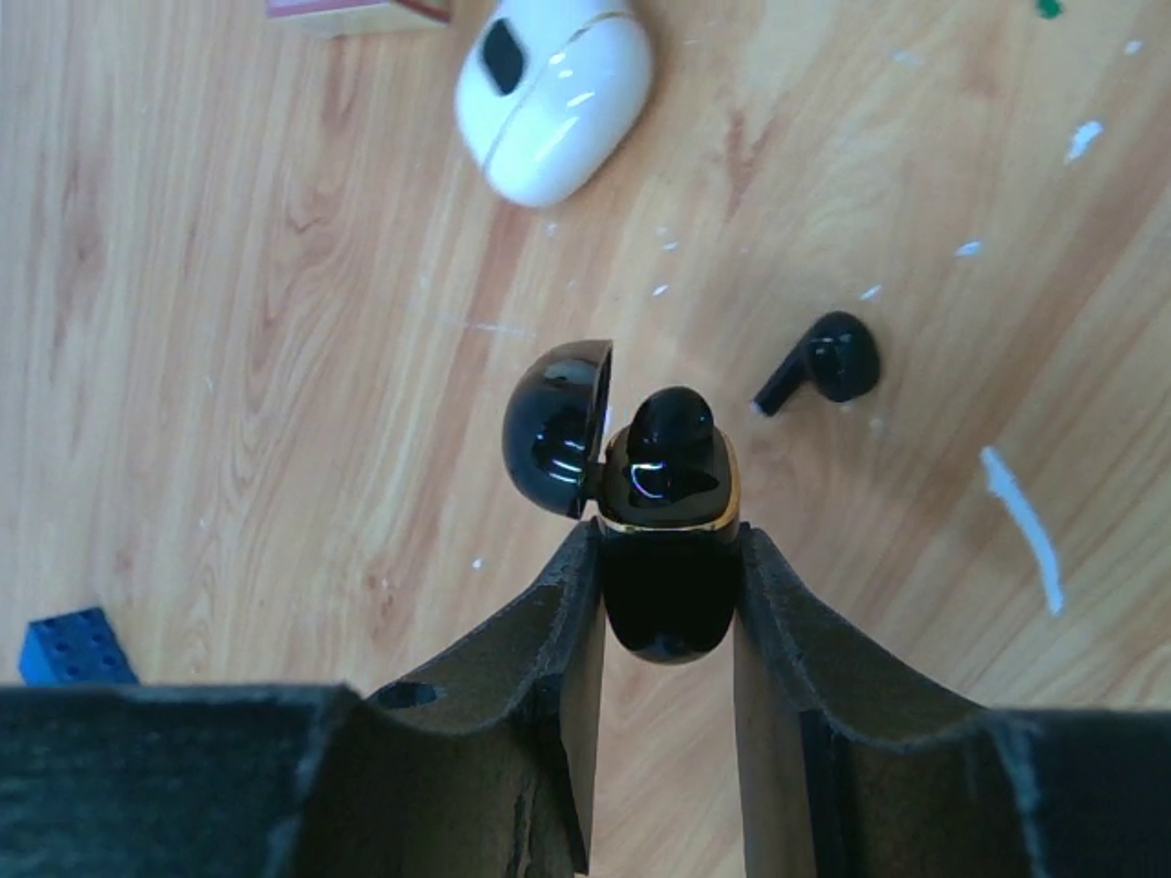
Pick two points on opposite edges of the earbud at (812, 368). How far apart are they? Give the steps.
Physical span ≈ 1.5 cm
Edge pixels: (794, 350), (844, 401)
Span in pixels = √((844 − 794)² + (401 − 350)²) = 71 px
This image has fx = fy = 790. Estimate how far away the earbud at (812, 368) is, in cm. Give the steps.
Distance from the camera = focal length × physical span / span in pixels = 790 × 1.5 / 71 = 16.7 cm
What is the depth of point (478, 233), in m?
0.229
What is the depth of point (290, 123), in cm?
27.8
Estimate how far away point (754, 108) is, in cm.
17.5
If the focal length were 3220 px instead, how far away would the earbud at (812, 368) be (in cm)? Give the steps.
Distance from the camera = focal length × physical span / span in pixels = 3220 × 1.5 / 71 = 68.0 cm
